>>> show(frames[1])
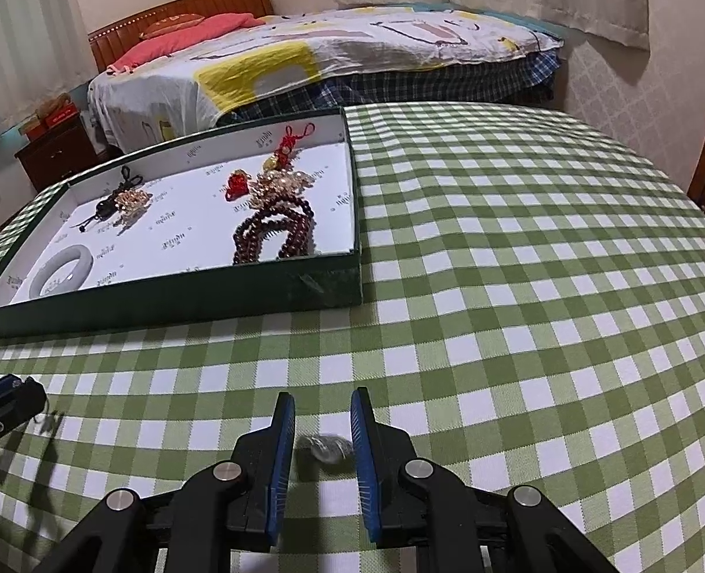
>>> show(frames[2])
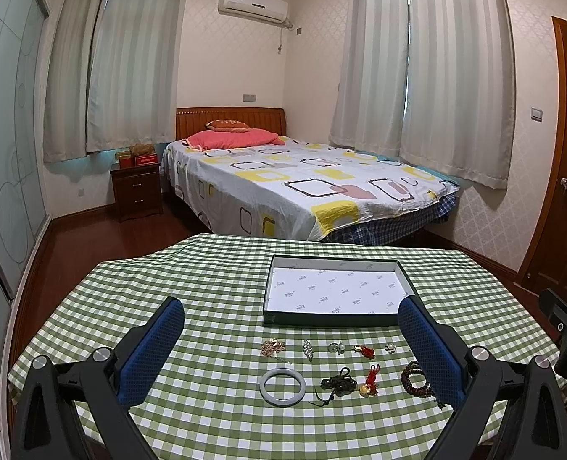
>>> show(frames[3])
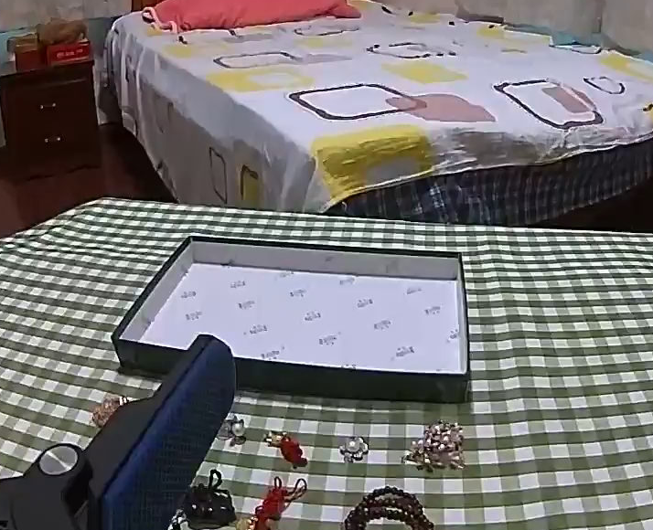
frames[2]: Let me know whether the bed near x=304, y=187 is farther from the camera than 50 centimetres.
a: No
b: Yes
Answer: b
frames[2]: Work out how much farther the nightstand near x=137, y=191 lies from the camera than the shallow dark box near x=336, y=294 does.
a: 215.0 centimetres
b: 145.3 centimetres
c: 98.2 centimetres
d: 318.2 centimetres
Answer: b
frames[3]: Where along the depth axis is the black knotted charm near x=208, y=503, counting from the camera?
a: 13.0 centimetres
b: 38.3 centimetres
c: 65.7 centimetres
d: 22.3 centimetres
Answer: b
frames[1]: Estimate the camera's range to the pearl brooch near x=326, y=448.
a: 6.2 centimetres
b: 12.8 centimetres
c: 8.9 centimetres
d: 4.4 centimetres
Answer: b
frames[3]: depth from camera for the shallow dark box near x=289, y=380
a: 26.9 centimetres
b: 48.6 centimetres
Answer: b
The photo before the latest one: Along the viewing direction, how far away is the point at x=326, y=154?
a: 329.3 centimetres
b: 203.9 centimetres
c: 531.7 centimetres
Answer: b
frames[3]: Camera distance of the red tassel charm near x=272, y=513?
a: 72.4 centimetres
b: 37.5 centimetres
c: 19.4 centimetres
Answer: b
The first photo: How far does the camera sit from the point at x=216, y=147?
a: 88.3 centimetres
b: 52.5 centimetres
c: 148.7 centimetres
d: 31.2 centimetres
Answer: d
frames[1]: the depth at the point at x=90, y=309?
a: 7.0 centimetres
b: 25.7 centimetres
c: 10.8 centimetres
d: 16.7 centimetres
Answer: d
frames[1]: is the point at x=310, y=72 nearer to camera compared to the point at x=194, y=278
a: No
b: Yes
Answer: a
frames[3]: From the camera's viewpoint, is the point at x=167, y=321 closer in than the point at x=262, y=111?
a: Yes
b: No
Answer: a
